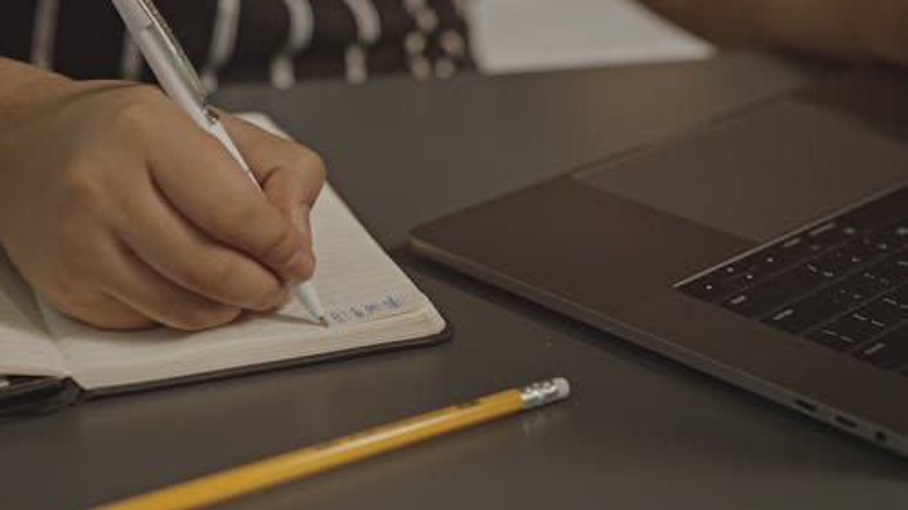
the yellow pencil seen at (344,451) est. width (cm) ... 0.6
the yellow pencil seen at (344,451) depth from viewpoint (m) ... 0.585
